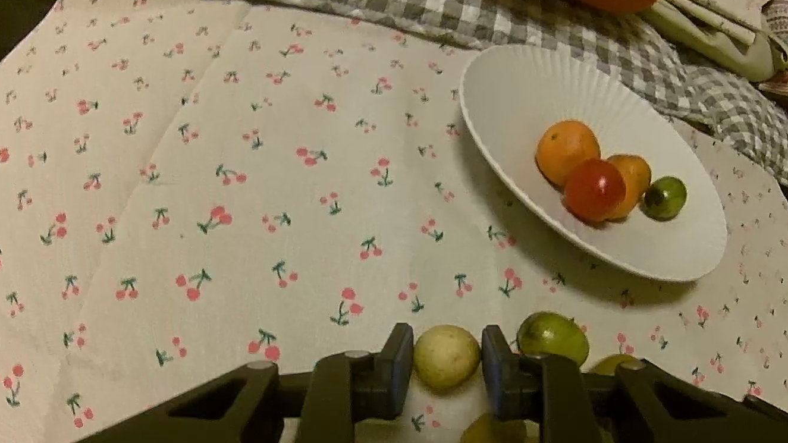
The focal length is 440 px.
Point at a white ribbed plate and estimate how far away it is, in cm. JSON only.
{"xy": [514, 89], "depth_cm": 29.9}
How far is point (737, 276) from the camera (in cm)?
31.2
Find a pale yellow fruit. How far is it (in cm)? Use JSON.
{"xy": [445, 352], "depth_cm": 15.5}
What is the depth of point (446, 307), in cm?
20.6
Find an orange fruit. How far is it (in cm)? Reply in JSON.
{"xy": [567, 143], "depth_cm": 26.1}
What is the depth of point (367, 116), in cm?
26.0
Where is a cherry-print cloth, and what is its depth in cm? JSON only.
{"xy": [210, 186], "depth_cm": 19.9}
